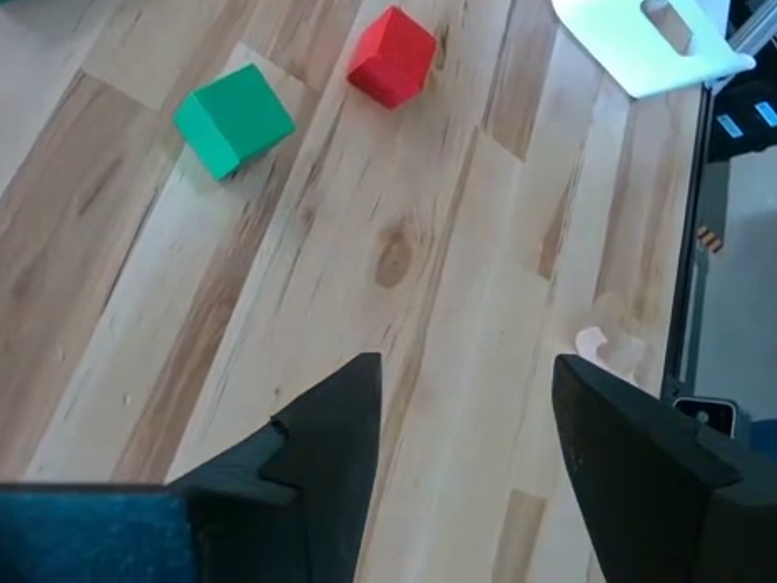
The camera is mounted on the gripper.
(1) In the picture, if the red cube seen at (393, 55) slid a little to the left, would the sideways gap between the red cube seen at (393, 55) and the green cube seen at (233, 119) widen?
Solution: no
(2) In a vertically flipped version of this photo, is the green cube seen at (233, 119) on the right or left?
Solution: left
